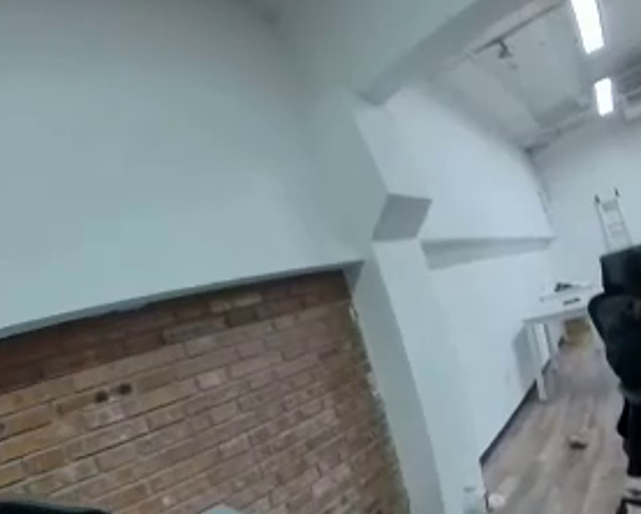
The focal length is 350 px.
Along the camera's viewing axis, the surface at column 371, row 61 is 5.1 ft out.
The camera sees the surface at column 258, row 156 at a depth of 4.4 ft.
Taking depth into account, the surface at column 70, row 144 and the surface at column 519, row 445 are 9.6 ft apart.
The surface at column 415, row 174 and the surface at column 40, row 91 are 4.9 ft apart.
